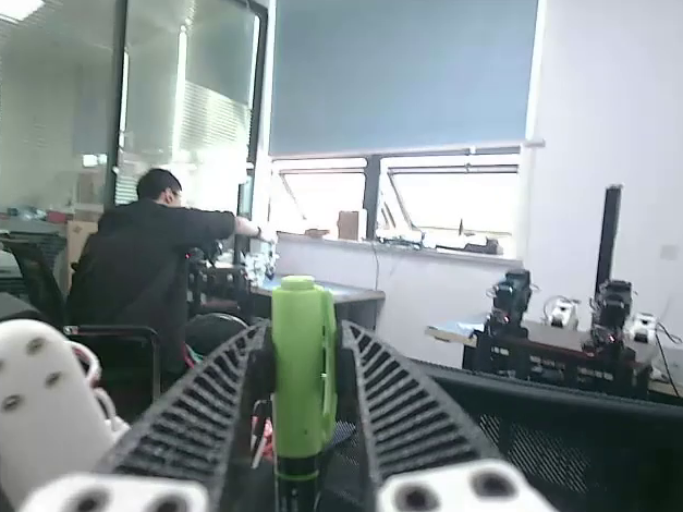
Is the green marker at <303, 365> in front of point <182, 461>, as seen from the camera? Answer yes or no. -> No
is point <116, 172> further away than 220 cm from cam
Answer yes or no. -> Yes
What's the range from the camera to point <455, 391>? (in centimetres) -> About 46.4 cm
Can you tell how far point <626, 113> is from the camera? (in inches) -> About 82.7 in
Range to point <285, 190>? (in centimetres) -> About 355.7 cm
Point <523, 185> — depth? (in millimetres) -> About 2380 mm
